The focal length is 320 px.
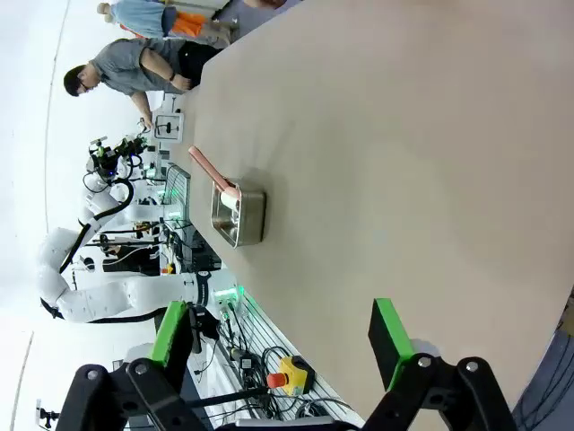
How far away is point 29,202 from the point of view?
3571 mm

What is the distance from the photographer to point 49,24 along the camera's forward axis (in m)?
3.108

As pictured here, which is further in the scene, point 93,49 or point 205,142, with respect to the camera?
point 93,49

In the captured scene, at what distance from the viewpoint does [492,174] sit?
0.238 meters

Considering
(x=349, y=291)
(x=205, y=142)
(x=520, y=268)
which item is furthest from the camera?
(x=205, y=142)

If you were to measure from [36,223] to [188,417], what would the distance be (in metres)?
5.103

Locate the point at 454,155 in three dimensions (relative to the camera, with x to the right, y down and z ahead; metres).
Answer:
(0.156, -0.062, 0.273)

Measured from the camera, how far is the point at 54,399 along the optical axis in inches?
112.17

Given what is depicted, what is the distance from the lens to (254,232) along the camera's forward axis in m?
0.612

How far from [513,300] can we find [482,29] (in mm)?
246

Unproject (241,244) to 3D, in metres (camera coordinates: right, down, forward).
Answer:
(-0.088, 0.044, 0.612)

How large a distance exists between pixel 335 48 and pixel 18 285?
5356mm

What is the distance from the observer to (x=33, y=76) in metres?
3.211

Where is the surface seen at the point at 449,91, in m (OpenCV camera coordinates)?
(0.157, -0.127, 0.270)

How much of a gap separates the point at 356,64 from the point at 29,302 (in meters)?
5.447

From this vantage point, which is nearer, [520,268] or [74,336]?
[520,268]

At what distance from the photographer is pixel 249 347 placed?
1076mm

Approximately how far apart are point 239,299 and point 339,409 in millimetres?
578

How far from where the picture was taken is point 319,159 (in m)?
0.465

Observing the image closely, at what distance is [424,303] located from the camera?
0.995ft

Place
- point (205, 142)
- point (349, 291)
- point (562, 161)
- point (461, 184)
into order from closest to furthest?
1. point (562, 161)
2. point (461, 184)
3. point (349, 291)
4. point (205, 142)

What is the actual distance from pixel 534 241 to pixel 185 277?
3.426ft
